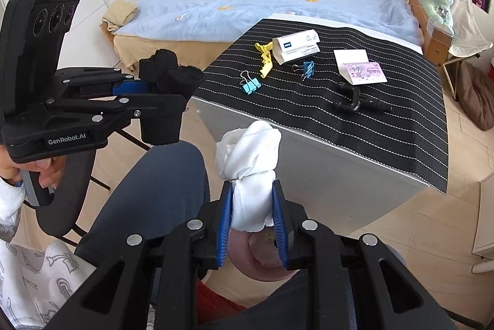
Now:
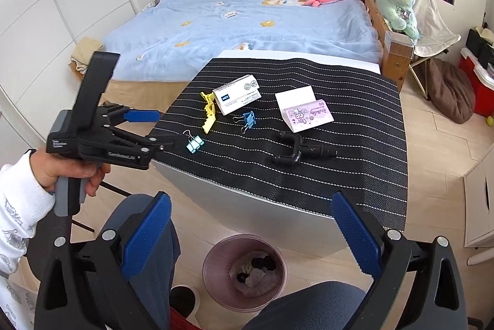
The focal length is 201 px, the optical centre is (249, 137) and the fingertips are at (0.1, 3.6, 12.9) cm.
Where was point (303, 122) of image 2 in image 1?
[361, 77]
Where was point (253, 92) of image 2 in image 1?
[312, 46]
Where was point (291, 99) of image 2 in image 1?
[348, 57]
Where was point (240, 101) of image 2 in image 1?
[300, 51]
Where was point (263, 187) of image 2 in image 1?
[324, 130]
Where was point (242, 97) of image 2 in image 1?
[302, 48]
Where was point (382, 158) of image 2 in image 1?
[428, 123]
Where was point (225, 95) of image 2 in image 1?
[287, 43]
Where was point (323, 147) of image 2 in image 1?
[379, 101]
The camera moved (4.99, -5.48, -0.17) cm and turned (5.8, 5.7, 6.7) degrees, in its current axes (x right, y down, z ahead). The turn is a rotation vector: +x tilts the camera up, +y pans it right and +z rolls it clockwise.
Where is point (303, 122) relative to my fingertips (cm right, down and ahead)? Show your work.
Same point in image 1: (361, 77)
Lens distortion: too large to triangulate
Depth ≈ 26.7 cm
Right of the camera ≈ 7.3 cm
Down from the camera ≈ -2.1 cm
Offset = (right, down, depth) - fingertips = (7.3, -2.1, 26.7) - (0.1, 3.6, 12.9) = (7.2, -5.7, 13.8) cm
Is that point where the fingertips would close? no
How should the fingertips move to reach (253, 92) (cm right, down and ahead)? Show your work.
Same point in image 1: (312, 46)
Lens distortion: too large to triangulate
Depth ≈ 30.6 cm
Right of the camera ≈ 0.5 cm
Down from the camera ≈ -7.0 cm
Offset = (right, down, depth) - fingertips = (0.5, -7.0, 30.6) - (0.1, 3.6, 12.9) = (0.4, -10.6, 17.7) cm
Is that point where the fingertips would close? no
